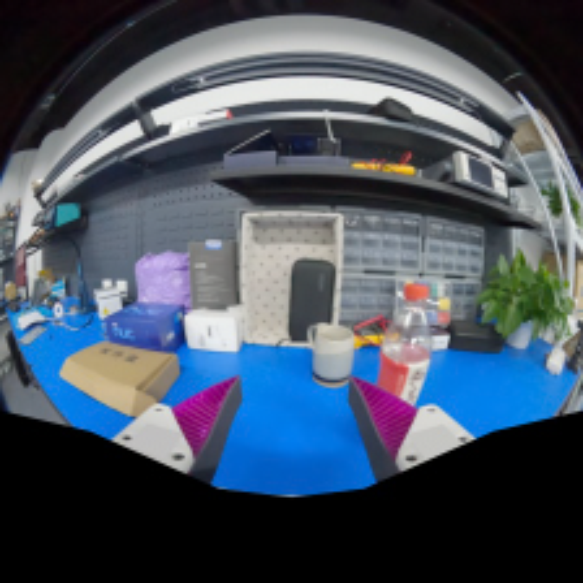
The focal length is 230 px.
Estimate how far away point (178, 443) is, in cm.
6.4
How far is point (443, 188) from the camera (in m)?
0.434
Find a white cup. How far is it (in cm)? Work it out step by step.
Position in the image: (331, 347)
Opposite edges: (313, 355), (352, 355)
Size in the image = 352 − 313 = 39 px
Real size ≈ 7.4 cm
Depth = focal length × real size / size in the image = 230 × 7.4 / 39 = 43.6 cm
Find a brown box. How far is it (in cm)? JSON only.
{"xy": [126, 378], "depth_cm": 27.8}
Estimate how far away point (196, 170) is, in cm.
76.5
